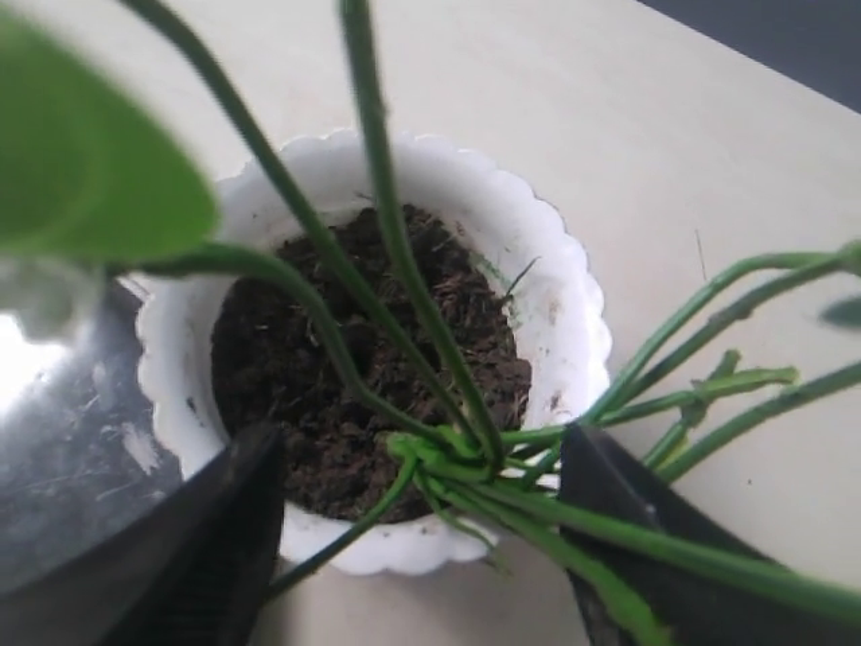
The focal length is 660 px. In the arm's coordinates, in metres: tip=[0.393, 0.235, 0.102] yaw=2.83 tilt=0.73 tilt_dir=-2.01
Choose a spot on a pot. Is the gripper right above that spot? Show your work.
Pot: pixel (486, 205)
Going straight down, the gripper lands at: (396, 494)
Gap right in the picture ≈ 0.026 m
Gap up in the picture ≈ 0.087 m
Picture right, in the arm's axes = (cos(yaw), sin(yaw)) = (cos(2.83), sin(2.83)) = (-0.952, 0.307)
Picture up, in the arm's axes = (-sin(yaw), cos(yaw)) = (-0.307, -0.952)
Move = gap right * picture right + gap up * picture up = 0.026 * (-0.952, 0.307) + 0.087 * (-0.307, -0.952) = (-0.051, -0.075) m
Target = tip + move = (0.393, 0.235) + (-0.051, -0.075) = (0.342, 0.160) m
Length of the move = sqrt((-0.051)^2 + (-0.075)^2) = 0.091 m
Lined up (within 0.02 m)? 0.091 >= 0.02, so no
